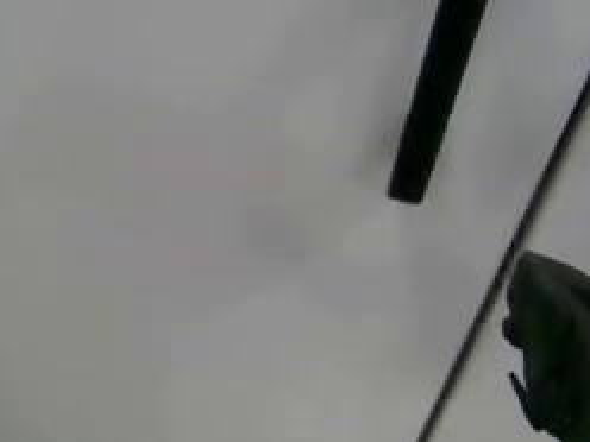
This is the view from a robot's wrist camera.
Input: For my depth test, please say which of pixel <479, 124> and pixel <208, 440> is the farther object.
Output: pixel <208, 440>
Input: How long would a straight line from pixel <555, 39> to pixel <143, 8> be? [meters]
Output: roughly 0.108 m
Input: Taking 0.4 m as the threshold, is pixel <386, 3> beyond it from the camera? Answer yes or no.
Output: no
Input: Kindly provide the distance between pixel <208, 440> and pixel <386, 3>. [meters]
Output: roughly 0.222 m
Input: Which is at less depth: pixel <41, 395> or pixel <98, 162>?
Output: pixel <98, 162>
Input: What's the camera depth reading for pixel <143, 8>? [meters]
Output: roughly 0.222 m
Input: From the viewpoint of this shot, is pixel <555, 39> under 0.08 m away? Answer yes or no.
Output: no
